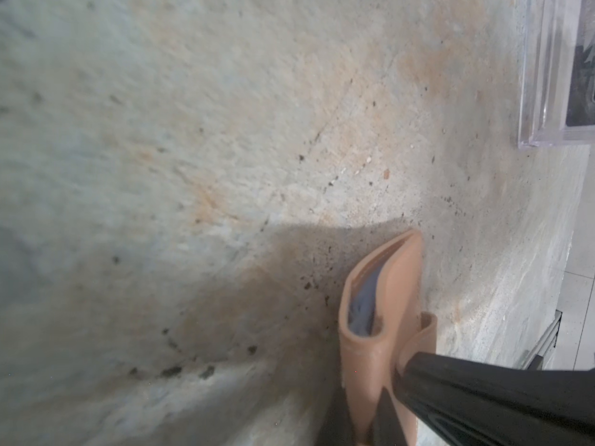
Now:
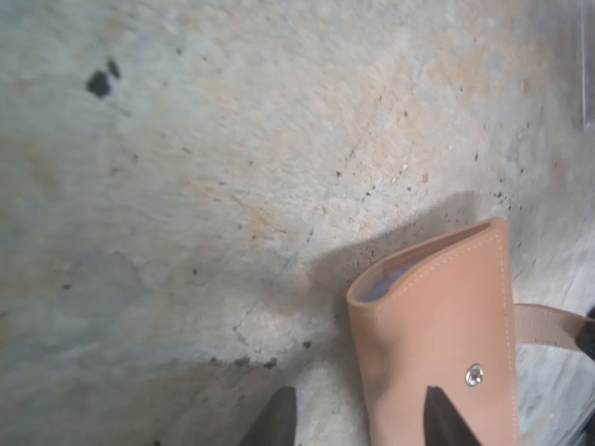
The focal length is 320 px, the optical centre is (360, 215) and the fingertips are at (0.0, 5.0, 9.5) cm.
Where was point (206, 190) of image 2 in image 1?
[139, 156]
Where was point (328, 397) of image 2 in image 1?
[271, 407]
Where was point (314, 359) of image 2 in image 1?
[258, 365]
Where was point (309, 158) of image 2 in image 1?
[271, 135]
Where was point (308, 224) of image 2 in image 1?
[264, 211]
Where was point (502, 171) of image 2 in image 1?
[453, 177]
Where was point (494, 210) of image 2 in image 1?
[443, 214]
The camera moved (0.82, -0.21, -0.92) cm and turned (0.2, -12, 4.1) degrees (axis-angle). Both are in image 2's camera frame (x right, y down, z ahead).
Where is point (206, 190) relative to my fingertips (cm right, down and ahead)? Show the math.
Same point in image 1: (139, 156)
Lens distortion: small
Corrected for the turn = (139, 156) rotated by (-0.2, 12, -4.1) degrees = (224, 176)
Disparity in x = 224 − 206 = 18 px
Pixels from centre = 224 − 360 = -136 px
Depth = (focal length × move right − pixels from centre × move ahead) ÷ disparity = (320 × 0.82 − (-136) × (-0.92)) ÷ 18 = (262.4 − 125.12) ÷ 18 = 137.28 ÷ 18 = 7.6 cm
Right of the camera = (x − centre x) × depth ÷ focal length = (206 − 360) × 7.6 ÷ 320 = -3.7 cm
Down from the camera = (y − centre y) × depth ÷ focal length = (190 − 215) × 7.6 ÷ 320 = -0.6 cm
From the fingertips = (right, down, depth) − fingertips = (-3.7, -0.6, 7.6) − (0.0, 5.0, 9.5) = (-3.7, -5.6, -1.9) cm
Is that point where the fingertips would close? no
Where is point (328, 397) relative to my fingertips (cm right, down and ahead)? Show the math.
Same point in image 1: (271, 407)
Lens distortion: small
Corrected for the turn = (271, 407) rotated by (-0.2, 12, -4.1) degrees = (353, 406)
Disparity in x = 353 − 328 = 25 px
Pixels from centre = 353 − 360 = -7 px
Depth = (focal length × move right − pixels from centre × move ahead) ÷ disparity = (320 × 0.82 − (-7) × (-0.92)) ÷ 25 = (262.4 − 6.44) ÷ 25 = 255.96 ÷ 25 = 10.2 cm
Right of the camera ≈ -1.0 cm
Down from the camera ≈ 5.4 cm
From the fingertips = (right, down, depth) − fingertips = (-1.0, 5.4, 10.2) − (0.0, 5.0, 9.5) = (-1.0, 0.4, 0.7) cm
Is that point where the fingertips would close? yes
